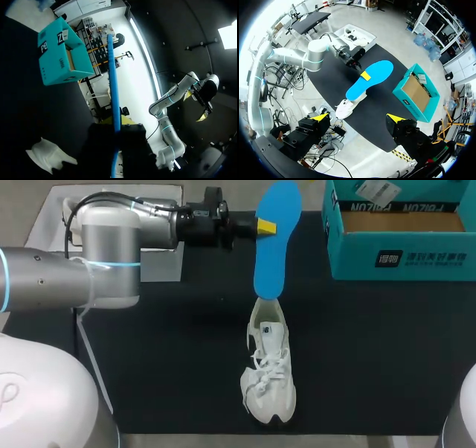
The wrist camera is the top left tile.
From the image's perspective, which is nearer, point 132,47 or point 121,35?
point 121,35

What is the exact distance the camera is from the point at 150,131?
3.703 metres

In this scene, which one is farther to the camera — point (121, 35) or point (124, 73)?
point (124, 73)

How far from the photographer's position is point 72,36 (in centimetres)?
41.7

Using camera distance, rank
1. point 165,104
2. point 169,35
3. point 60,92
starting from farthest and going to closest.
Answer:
point 169,35, point 165,104, point 60,92

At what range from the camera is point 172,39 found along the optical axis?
2.106 meters

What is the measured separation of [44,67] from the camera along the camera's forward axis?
0.786ft

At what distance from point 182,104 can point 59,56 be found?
4.129m

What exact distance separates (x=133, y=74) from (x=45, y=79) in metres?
3.103

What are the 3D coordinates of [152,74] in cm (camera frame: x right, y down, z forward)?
(135.5, -56.5, 319.5)

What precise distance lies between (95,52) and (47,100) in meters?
2.702

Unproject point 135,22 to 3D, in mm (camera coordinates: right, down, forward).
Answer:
(713, -2696, 2670)

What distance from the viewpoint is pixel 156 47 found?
2850mm

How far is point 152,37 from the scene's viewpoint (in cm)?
276.4

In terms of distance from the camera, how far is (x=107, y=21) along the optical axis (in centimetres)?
279.1

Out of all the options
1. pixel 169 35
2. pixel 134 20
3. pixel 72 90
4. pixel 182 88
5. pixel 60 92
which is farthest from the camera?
pixel 134 20

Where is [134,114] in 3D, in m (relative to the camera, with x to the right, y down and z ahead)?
(0.691, 1.066, 3.441)

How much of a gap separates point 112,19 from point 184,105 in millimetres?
4857

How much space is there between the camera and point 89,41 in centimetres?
240.6

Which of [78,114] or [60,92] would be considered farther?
[78,114]

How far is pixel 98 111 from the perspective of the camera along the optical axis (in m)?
2.950

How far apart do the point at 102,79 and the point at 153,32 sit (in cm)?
281.4

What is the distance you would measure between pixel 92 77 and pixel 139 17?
3.257 m
